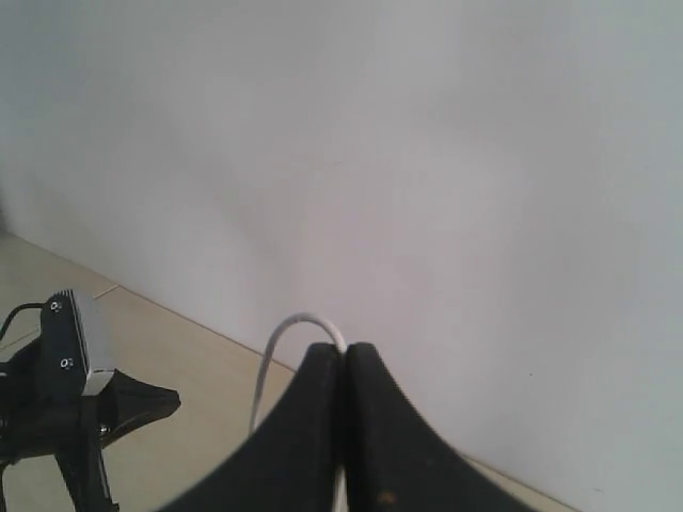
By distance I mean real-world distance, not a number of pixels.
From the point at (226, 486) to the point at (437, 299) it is 55.5 cm.
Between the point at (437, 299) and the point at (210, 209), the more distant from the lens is the point at (210, 209).
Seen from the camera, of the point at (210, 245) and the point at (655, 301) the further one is the point at (210, 245).
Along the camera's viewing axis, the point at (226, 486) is 6.5 cm out.
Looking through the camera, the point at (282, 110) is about 61.9 cm away.
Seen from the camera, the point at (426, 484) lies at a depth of 6.7 cm.
